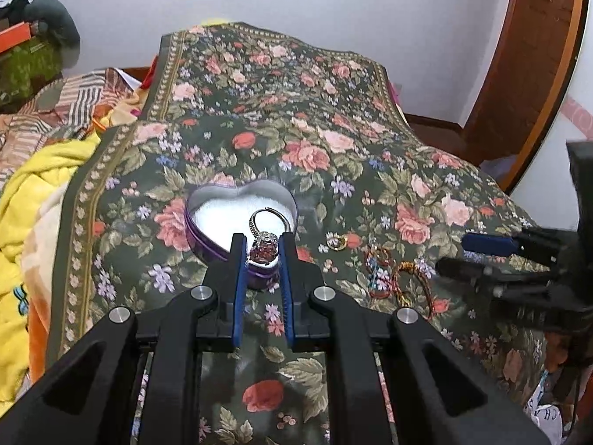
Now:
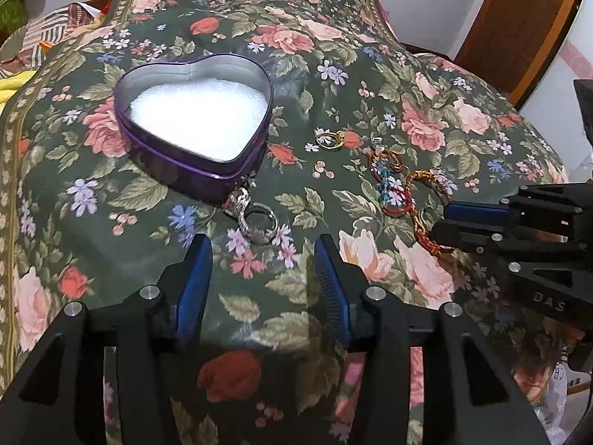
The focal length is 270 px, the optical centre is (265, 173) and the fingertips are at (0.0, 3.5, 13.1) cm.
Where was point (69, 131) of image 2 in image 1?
[142, 224]
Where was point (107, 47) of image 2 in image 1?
[163, 149]
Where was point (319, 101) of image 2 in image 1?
[331, 211]
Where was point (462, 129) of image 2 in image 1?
[446, 223]
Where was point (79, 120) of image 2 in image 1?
[150, 217]
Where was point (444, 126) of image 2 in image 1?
[430, 221]
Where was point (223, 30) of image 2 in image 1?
[259, 147]
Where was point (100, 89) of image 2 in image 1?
[163, 190]
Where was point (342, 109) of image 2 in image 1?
[348, 216]
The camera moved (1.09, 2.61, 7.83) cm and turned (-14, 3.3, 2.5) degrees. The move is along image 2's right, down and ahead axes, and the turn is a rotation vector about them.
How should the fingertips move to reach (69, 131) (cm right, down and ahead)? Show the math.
Match in image 1: (142, 224)
Lens distortion: too large to triangulate
Estimated depth ~ 15.1 cm
Right of the camera ~ -13.8 cm
Down from the camera ~ -3.0 cm
Offset = (right, down, depth) - fingertips = (-13.8, -3.0, 15.1) - (0.0, 3.5, 13.1) = (-13.8, -6.5, 2.0) cm
Is that point where the fingertips would close? no
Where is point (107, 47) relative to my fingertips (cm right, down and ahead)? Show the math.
Match in image 1: (163, 149)
Lens distortion: too large to triangulate
Estimated depth ~ 21.2 cm
Right of the camera ~ -15.6 cm
Down from the camera ~ -12.5 cm
Offset = (right, down, depth) - fingertips = (-15.6, -12.5, 21.2) - (0.0, 3.5, 13.1) = (-15.6, -16.0, 8.1) cm
Is that point where the fingertips would close? no
